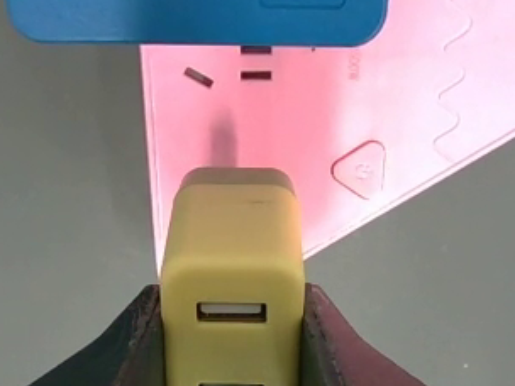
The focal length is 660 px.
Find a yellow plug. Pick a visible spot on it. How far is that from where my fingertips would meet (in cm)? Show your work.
Where the fingertips would meet: pixel (233, 301), depth ≈ 14.9 cm
Yellow plug: pixel (232, 278), depth ≈ 11.6 cm
Forward = object depth - fingertip depth = 11.6 - 14.9 = -3.3 cm
Right of the fingertips ≈ 0.0 cm
Down from the fingertips ≈ -0.8 cm
Distance = sqrt(forward^2 + right^2 + down^2) = sqrt((-3.3)^2 + 0.0^2 + (-0.8)^2) = 3.4 cm
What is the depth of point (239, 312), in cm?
11.9
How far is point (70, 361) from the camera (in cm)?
9.9
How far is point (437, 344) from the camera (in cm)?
25.2
